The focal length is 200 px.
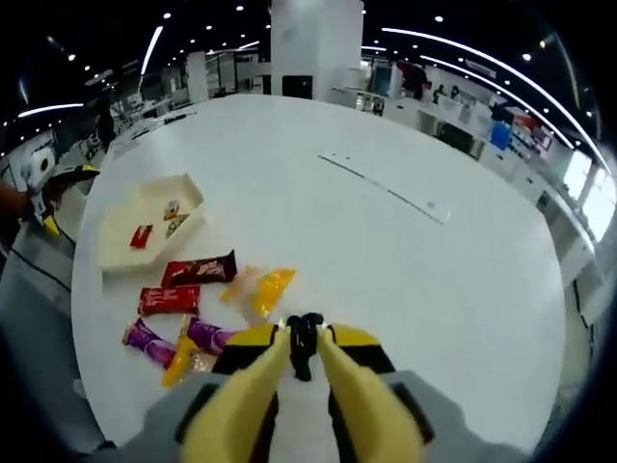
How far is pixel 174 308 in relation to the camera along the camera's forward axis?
0.168m

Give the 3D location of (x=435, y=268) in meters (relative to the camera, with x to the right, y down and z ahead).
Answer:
(0.170, 0.041, 0.221)

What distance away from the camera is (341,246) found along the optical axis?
0.245 metres

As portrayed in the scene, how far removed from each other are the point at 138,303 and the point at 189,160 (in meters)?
0.378

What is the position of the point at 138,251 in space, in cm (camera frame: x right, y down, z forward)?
(-24.0, 2.1, 22.1)

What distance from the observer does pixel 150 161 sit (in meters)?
0.453

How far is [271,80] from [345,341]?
372.9cm

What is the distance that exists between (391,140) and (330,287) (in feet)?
1.831

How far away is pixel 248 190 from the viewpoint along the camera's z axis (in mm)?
325

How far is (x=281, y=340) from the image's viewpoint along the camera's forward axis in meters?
0.088

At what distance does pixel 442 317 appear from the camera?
0.175 m

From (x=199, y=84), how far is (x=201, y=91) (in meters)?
0.248

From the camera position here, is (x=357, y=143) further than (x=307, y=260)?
Yes

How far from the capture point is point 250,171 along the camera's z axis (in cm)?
37.0

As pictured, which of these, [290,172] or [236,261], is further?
[290,172]

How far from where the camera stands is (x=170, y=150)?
0.493 m

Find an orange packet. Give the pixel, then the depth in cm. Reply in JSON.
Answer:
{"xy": [270, 287], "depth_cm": 19.7}

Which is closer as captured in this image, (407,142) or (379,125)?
(407,142)
